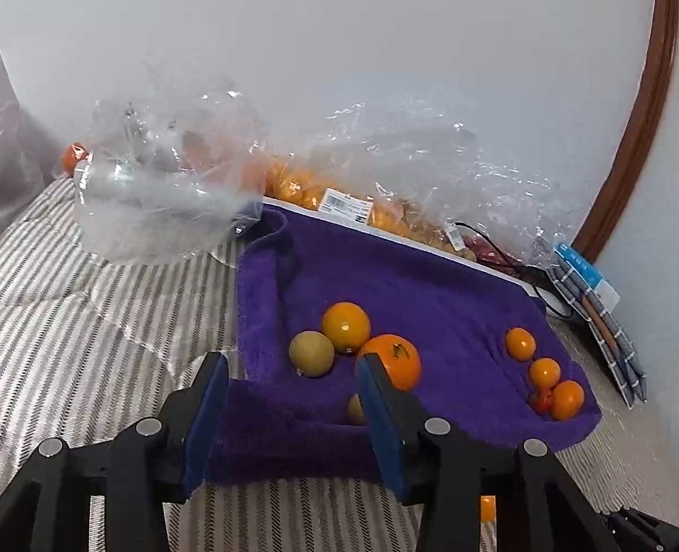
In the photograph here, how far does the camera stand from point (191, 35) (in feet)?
1.018

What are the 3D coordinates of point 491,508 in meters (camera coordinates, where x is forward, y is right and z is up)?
(0.154, 0.096, -0.135)

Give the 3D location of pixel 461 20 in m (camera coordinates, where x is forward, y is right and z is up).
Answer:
(0.370, 0.191, 0.362)

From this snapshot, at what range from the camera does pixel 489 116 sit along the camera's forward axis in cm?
46.8

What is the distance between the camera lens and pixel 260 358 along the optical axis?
0.539 ft

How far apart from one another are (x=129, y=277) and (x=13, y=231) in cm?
12.1

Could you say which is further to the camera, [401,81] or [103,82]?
[401,81]

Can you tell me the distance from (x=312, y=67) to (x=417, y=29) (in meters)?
0.160

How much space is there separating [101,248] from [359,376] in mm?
142

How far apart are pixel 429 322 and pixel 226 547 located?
9.75 inches

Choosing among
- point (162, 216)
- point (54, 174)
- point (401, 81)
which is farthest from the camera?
point (401, 81)

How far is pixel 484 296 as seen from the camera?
0.376m

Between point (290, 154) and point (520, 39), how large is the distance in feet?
1.407

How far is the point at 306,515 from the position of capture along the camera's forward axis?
0.138 metres

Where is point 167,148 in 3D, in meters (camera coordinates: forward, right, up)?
(0.223, -0.128, 0.098)

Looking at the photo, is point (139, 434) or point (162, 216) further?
point (162, 216)

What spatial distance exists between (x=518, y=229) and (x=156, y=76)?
1.836ft

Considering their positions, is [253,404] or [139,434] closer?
[139,434]

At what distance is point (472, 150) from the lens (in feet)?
1.572

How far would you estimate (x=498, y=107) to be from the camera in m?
0.463

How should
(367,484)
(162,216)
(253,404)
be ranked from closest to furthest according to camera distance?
1. (253,404)
2. (367,484)
3. (162,216)

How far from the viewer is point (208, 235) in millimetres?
205

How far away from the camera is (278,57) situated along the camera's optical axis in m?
0.357
